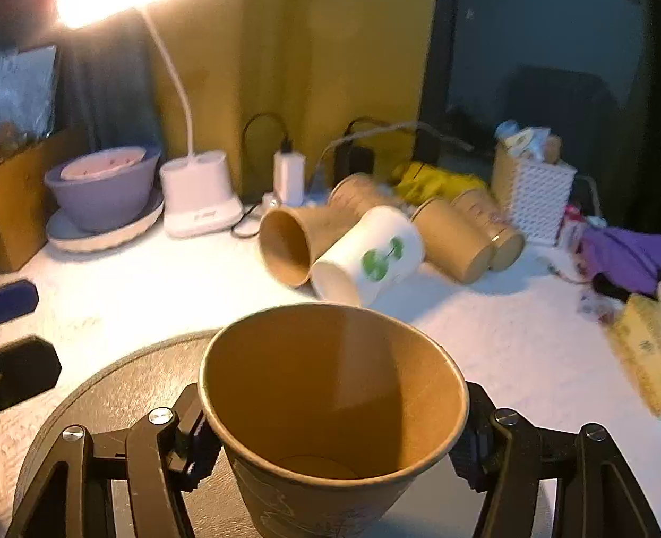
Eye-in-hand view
what's the real distance the brown paper cup at pixel x=327, y=454 to the round grey mat at pixel x=125, y=373
156 millimeters.
I want to know how far the round grey mat at pixel x=125, y=373 is from the camera.
192 millimeters.
Guess how far the brown paper cup at pixel x=327, y=454 is from the lens.
136 millimeters.
What's the camera's distance to the spot at x=211, y=492?
135 millimeters.
Can you tell me whether the spot at x=474, y=18 or the spot at x=243, y=338 is closer to the camera?
The spot at x=243, y=338.
If you measured straight from the spot at x=243, y=338 to the spot at x=211, y=492 with a ruler, what would you get?
105 millimeters.
Which one's further back, the spot at x=380, y=506 or the spot at x=435, y=82?
The spot at x=435, y=82.
What's the depth of the spot at x=173, y=56 in this frame?
301 millimeters.
